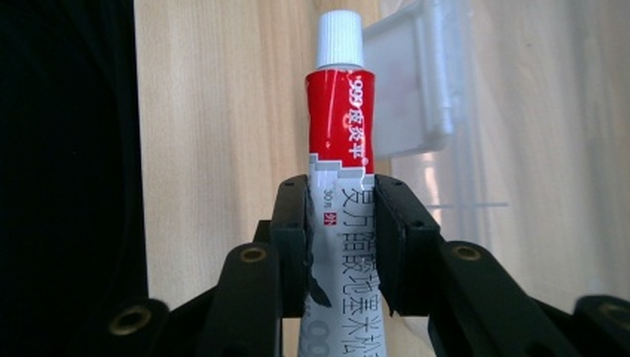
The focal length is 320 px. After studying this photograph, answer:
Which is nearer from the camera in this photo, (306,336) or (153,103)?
(306,336)

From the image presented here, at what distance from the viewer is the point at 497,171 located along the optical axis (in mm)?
233

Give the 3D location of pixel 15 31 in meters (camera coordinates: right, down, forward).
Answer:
(-0.212, -0.104, 0.229)

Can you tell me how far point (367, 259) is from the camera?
93mm

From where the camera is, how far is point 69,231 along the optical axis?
213 mm

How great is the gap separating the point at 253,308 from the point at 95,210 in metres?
0.217

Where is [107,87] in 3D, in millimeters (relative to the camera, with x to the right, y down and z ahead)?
(-159, -71, 247)

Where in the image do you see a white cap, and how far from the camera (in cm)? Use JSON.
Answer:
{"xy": [341, 39], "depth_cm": 9.6}

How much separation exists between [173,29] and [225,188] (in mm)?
117

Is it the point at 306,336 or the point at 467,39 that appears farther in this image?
the point at 467,39

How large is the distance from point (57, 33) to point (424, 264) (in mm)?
306

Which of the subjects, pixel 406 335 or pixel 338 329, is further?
pixel 406 335

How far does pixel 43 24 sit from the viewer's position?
24.0cm

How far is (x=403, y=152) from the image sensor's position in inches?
6.23

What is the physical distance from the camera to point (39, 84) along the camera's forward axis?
226 mm

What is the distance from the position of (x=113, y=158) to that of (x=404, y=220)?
23.1cm

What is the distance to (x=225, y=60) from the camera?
0.224 m

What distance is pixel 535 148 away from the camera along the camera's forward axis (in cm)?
23.7
